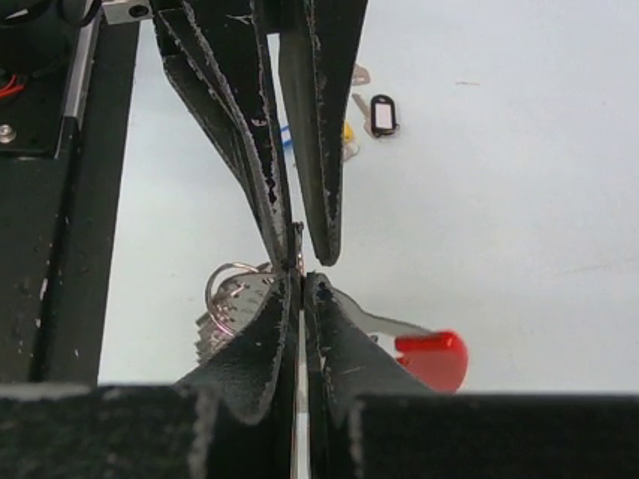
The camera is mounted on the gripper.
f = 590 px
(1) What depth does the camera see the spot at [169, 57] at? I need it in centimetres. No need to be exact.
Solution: Around 18 cm
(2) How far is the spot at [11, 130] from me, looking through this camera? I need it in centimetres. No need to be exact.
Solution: Around 44 cm
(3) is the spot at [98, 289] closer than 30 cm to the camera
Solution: No
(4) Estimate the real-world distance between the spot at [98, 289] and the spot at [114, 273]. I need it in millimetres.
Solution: Around 16 mm
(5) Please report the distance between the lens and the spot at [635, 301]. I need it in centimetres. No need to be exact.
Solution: Around 48 cm
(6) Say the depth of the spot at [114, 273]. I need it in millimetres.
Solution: Around 417 mm
